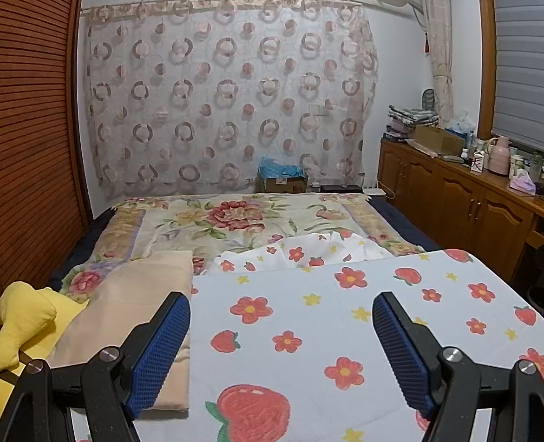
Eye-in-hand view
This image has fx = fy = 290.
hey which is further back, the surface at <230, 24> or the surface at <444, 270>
the surface at <230, 24>

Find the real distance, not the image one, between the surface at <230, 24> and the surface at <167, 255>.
1.92 m

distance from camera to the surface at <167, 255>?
0.41 m

